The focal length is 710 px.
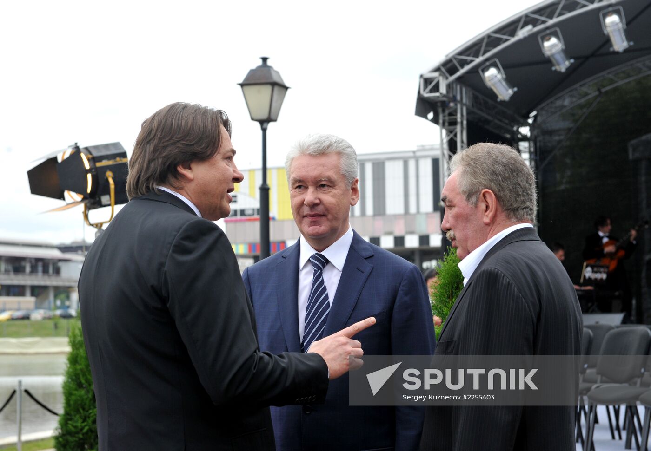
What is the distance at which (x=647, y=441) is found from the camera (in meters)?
6.01

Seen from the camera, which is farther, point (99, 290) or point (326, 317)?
point (326, 317)

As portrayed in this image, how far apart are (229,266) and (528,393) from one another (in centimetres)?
85

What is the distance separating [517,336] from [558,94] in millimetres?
14432

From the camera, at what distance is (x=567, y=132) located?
15500mm

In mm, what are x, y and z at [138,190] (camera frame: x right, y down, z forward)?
(-517, -98, 1969)

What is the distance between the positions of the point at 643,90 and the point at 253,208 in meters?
49.7

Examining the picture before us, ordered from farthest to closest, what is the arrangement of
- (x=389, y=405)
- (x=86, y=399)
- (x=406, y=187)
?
(x=406, y=187) > (x=86, y=399) > (x=389, y=405)

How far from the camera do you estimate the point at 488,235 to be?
209cm

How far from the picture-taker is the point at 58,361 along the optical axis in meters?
23.2

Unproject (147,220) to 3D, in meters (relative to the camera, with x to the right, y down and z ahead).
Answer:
(-0.46, -0.01, 1.84)

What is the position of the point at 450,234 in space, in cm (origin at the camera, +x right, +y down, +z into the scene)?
(41, 3, 235)

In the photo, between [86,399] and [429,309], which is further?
[86,399]

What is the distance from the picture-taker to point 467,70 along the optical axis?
11133mm

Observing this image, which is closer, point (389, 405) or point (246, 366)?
point (246, 366)

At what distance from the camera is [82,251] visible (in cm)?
555

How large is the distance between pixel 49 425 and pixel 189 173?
9398 millimetres

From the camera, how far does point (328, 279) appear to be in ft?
8.75

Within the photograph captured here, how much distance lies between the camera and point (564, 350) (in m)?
1.89

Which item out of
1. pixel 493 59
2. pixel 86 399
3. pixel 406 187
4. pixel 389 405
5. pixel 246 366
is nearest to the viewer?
pixel 246 366

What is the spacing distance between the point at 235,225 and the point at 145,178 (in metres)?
59.3

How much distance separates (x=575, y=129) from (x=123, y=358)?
15053 millimetres

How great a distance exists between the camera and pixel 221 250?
179cm
